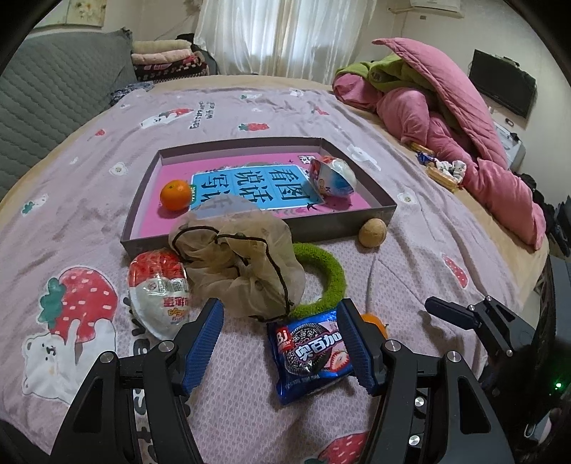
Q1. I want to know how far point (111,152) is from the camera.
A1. Roughly 32.5 centimeters.

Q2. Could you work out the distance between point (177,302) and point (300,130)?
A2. roughly 47.9 centimeters

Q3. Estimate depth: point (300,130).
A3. The camera is 48.0 centimeters from point (300,130).

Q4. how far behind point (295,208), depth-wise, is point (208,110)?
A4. Around 26.5 centimeters deeper.

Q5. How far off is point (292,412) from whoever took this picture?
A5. I'd estimate 12.1 centimeters.

